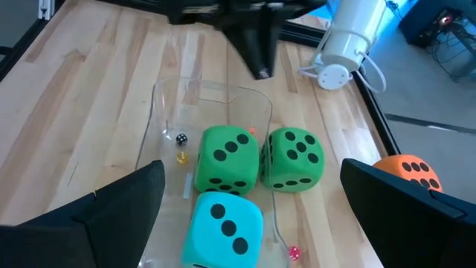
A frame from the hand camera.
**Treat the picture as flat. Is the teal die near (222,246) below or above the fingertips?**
below

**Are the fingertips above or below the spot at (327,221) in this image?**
above

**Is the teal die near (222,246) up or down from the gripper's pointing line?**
down

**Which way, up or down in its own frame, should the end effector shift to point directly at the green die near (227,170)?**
down

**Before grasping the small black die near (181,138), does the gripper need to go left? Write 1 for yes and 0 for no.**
1

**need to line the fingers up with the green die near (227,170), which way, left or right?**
left

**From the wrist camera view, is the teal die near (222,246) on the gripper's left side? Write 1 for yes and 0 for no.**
1

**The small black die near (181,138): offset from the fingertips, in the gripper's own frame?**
4.0 inches left, 3.5 inches down and 10.6 inches forward

